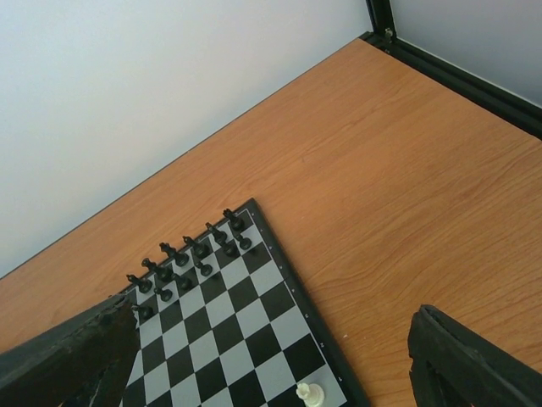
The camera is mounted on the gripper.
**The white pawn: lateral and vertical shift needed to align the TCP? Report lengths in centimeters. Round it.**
right by 3 centimetres; down by 19 centimetres

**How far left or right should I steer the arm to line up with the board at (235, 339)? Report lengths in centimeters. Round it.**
left by 4 centimetres

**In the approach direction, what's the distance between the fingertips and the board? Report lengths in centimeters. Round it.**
around 17 centimetres

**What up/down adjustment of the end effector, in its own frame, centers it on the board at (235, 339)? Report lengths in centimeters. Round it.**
down by 21 centimetres

